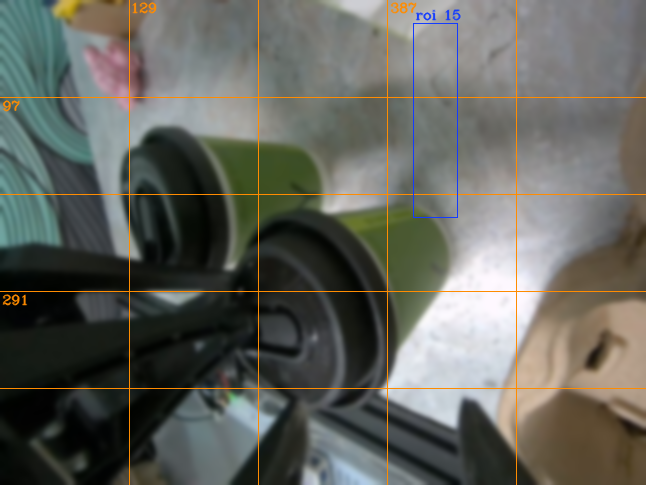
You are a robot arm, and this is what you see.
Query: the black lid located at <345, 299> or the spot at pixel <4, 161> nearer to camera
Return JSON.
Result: {"answer": "black lid located at <345, 299>"}
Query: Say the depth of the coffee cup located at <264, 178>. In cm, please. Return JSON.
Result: {"answer_cm": 22}
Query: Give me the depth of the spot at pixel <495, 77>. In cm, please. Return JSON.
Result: {"answer_cm": 16}
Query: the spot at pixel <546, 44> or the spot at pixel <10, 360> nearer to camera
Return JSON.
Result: {"answer": "spot at pixel <10, 360>"}
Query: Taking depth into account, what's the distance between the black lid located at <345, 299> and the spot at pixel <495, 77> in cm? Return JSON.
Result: {"answer_cm": 14}
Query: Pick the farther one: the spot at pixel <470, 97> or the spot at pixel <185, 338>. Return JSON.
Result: {"answer": "spot at pixel <470, 97>"}
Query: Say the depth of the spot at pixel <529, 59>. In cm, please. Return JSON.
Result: {"answer_cm": 15}
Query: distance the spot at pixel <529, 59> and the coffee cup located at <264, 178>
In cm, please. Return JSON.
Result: {"answer_cm": 16}
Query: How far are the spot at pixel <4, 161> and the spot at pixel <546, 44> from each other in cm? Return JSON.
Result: {"answer_cm": 75}
